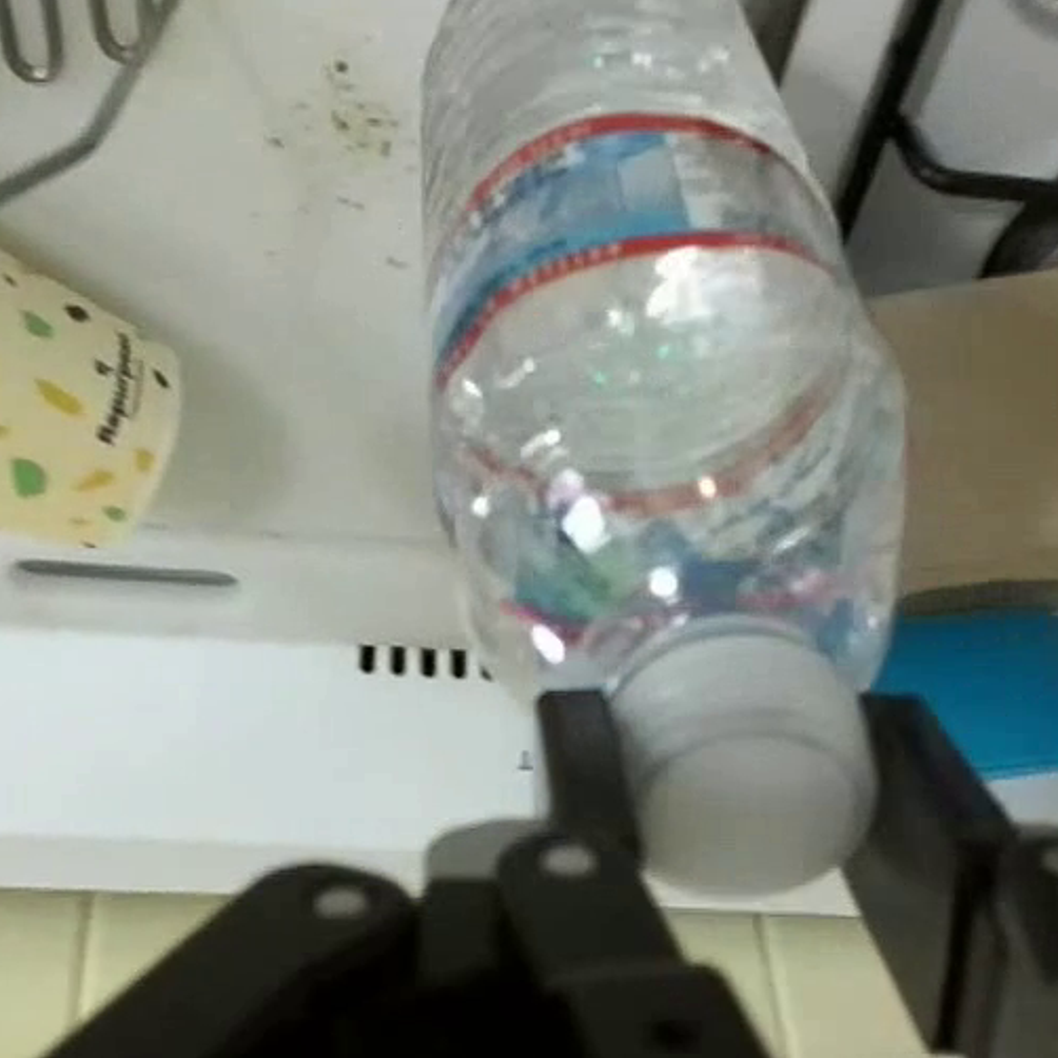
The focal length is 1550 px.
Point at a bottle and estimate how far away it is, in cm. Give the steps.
Position in the image: (660, 365)
Endpoints: (435, 418), (900, 398)
Apparent size = √((900 − 435)² + (418 − 398)²) = 465 px
True size ≈ 6.0 cm
Depth = focal length × true size / apparent size = 1550 × 6.0 / 465 = 20.0 cm
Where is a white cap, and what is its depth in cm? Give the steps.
Position in the image: (736, 709)
Endpoints: (718, 622), (775, 890)
Apparent size = √((775 − 718)² + (890 − 622)²) = 274 px
True size ≈ 2.9 cm
Depth = focal length × true size / apparent size = 1550 × 2.9 / 274 = 16.4 cm
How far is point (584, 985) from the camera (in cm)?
10.3
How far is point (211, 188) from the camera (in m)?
0.403
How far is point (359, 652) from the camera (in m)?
0.553
